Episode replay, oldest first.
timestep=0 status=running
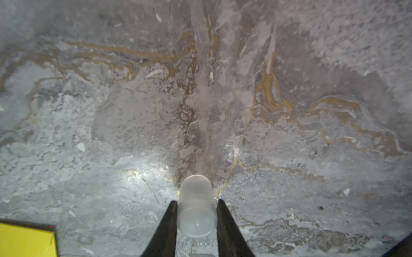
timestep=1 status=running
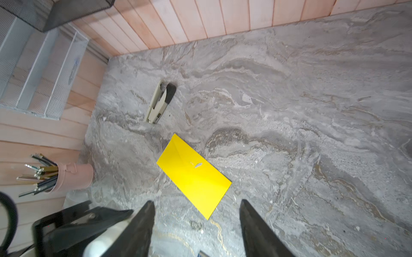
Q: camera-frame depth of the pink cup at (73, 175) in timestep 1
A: 51 cm
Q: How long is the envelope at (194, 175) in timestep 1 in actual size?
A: 22 cm
